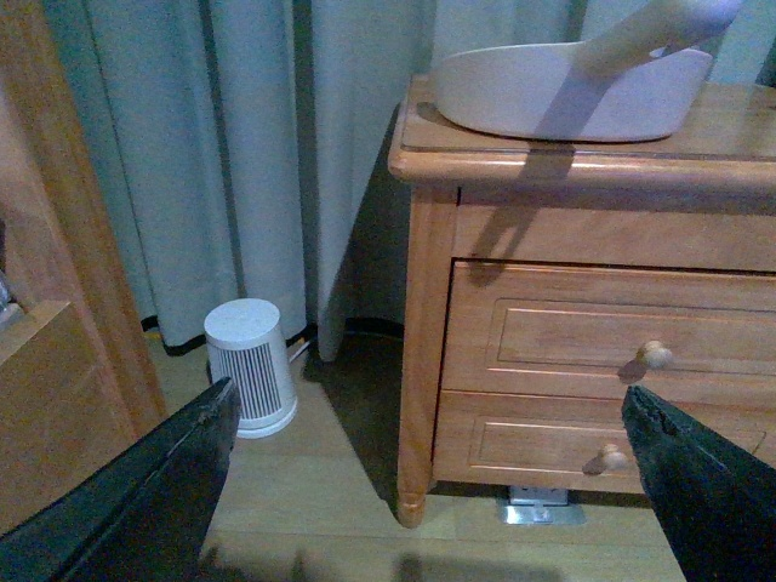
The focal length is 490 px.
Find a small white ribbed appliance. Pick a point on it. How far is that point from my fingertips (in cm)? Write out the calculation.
Where the fingertips would meet: pixel (429, 399), depth ≈ 10.2 cm
Small white ribbed appliance: pixel (251, 365), depth ≈ 70.7 cm
Ahead = object depth - fingertip depth = 70.7 - 10.2 = 60.5 cm
Right of the fingertips ≈ -20.7 cm
Down from the fingertips ≈ 7.8 cm
Distance = sqrt(ahead^2 + right^2 + down^2) = sqrt(60.5^2 + (-20.7)^2 + 7.8^2) = 64.4 cm
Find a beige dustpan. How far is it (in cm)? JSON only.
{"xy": [570, 89], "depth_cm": 34.9}
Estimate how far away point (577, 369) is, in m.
0.462
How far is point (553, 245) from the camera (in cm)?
39.2
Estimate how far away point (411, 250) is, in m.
0.406
